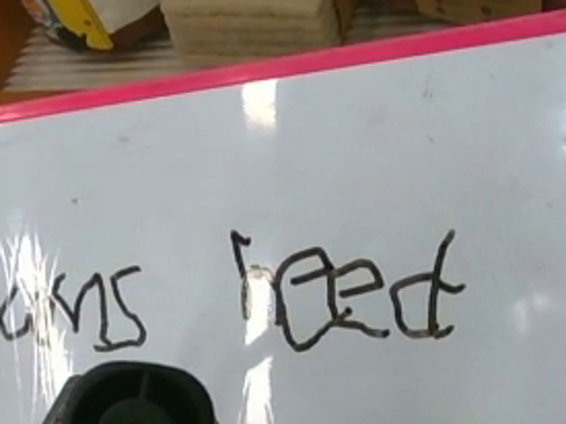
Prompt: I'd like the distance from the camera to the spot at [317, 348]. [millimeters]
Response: 249

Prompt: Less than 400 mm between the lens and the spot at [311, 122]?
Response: Yes

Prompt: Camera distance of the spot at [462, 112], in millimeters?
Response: 241

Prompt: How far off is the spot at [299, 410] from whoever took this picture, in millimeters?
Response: 249

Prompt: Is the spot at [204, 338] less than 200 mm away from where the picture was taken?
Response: No

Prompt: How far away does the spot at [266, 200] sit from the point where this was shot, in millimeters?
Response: 254

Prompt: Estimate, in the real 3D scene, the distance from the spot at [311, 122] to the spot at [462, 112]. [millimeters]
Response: 43

